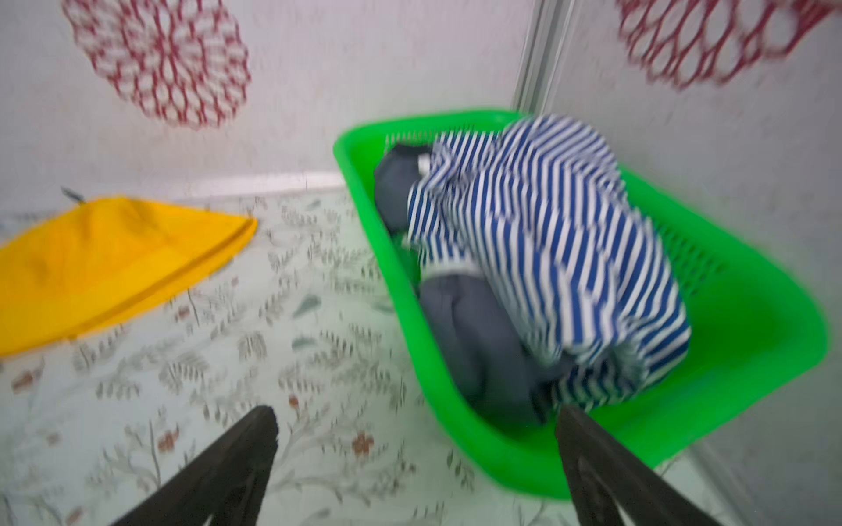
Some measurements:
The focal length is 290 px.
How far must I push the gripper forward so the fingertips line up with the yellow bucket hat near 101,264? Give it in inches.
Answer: 8 inches.
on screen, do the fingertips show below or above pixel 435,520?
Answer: Above.
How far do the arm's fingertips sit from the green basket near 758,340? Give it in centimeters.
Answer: 24 centimeters.
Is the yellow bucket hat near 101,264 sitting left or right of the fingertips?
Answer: Left.
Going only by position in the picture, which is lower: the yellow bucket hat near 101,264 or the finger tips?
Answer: The finger tips.
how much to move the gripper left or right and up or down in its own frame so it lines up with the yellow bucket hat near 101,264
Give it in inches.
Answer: Left: 13 inches, then down: 2 inches.
